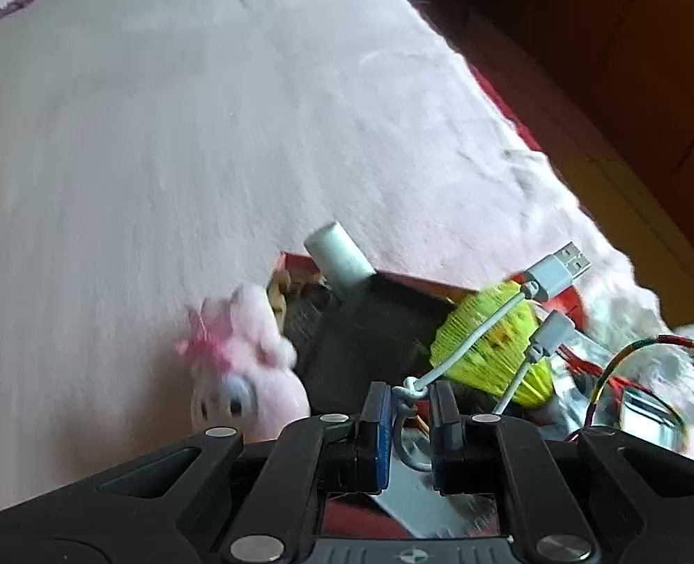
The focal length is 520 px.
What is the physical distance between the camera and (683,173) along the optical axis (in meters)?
1.125

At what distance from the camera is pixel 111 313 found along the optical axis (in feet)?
1.456

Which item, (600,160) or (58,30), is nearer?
(58,30)

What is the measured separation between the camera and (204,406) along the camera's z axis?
269 mm

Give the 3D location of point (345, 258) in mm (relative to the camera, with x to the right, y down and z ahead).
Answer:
(-1, -15, 332)

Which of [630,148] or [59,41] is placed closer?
[59,41]

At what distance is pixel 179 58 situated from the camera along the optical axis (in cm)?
70.6

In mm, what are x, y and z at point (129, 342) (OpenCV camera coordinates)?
(-191, 53, 428)

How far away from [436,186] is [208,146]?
10.58 inches

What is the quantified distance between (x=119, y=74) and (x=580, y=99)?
1.347m

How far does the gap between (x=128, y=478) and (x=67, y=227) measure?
0.507 meters

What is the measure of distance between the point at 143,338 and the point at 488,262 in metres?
0.330

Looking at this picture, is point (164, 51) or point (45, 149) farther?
point (164, 51)

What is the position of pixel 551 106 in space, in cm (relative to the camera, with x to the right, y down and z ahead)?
(62.7, -54.9, 147.2)

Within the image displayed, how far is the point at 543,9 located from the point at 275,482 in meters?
1.808

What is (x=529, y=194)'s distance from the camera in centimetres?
56.4

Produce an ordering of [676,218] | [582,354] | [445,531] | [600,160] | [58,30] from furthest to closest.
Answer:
[600,160]
[676,218]
[58,30]
[582,354]
[445,531]

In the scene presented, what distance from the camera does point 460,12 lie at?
1.504 m

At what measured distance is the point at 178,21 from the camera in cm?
78.3

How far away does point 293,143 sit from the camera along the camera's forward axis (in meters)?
0.593

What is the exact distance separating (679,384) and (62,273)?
53.1 centimetres

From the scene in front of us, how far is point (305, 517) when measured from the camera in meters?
0.069

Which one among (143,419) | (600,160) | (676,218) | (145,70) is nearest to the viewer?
(143,419)
